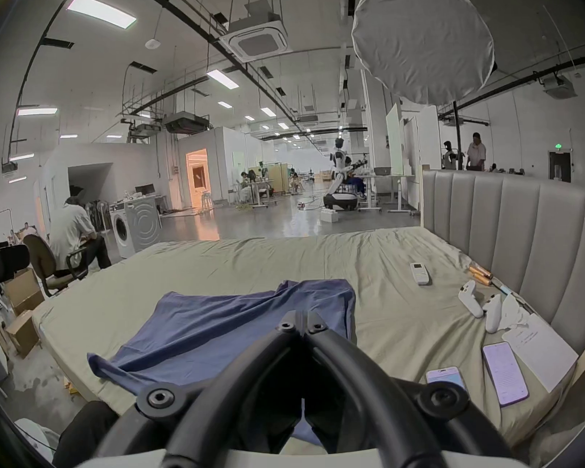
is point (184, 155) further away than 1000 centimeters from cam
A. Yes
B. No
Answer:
B
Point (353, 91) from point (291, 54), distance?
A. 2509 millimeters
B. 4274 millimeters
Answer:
A
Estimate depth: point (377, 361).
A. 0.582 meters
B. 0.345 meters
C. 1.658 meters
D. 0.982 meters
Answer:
B
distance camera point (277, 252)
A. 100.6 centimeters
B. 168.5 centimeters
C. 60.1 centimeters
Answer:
A
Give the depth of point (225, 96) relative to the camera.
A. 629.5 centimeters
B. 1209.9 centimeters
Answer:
A
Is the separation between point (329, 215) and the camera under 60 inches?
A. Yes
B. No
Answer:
B
